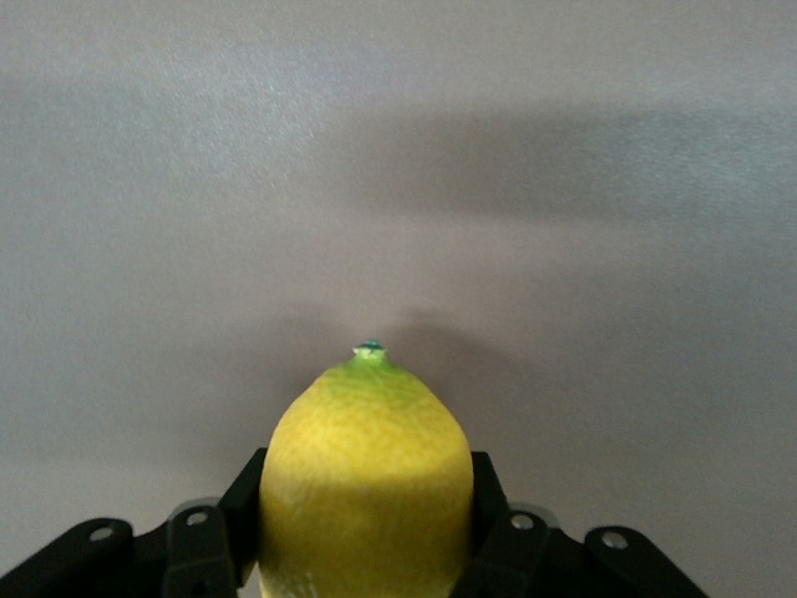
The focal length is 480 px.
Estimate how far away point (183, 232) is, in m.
0.166
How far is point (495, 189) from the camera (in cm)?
15.8
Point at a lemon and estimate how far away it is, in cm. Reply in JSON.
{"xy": [366, 482], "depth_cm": 10.9}
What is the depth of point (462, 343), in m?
0.175
